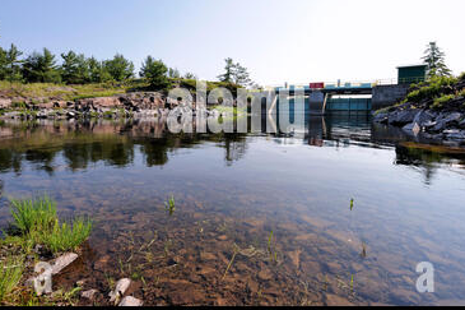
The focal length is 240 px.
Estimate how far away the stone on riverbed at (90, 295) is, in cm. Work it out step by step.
Endpoints: (80, 294), (98, 294)
Actual size ≈ 25.1 cm
Size in pixels = 98 - 80 = 18 px
Distance from the camera = focal length × actual size / size in pixels = 240 × 25.1 / 18 = 334.7 cm
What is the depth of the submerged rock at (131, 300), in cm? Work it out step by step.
Endpoints: (118, 303), (142, 303)
Actual size ≈ 31.4 cm
Size in pixels = 142 - 118 = 24 px
Distance from the camera = focal length × actual size / size in pixels = 240 × 31.4 / 24 = 314.0 cm
